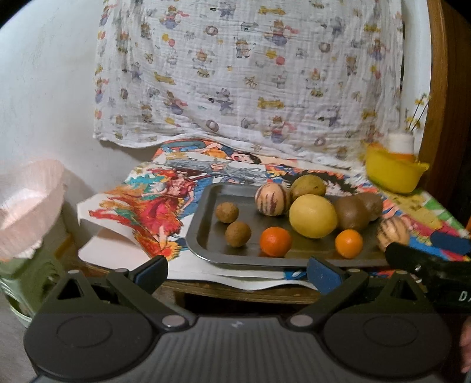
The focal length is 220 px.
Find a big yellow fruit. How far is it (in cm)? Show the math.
Pixel: (313, 217)
Endpoints: (313, 194), (313, 238)
Apparent span = 238 - 194 = 44 px
True span ≈ 5.4 cm
Depth = focal length · true span / apparent span = 220 · 5.4 / 44 = 27.0 cm
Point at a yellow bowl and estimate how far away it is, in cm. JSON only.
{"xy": [398, 176], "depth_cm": 44.6}
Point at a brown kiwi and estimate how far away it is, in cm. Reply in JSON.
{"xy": [371, 201], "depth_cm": 31.2}
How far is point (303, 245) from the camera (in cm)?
26.0
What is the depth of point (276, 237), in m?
0.22
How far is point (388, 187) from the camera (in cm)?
48.7
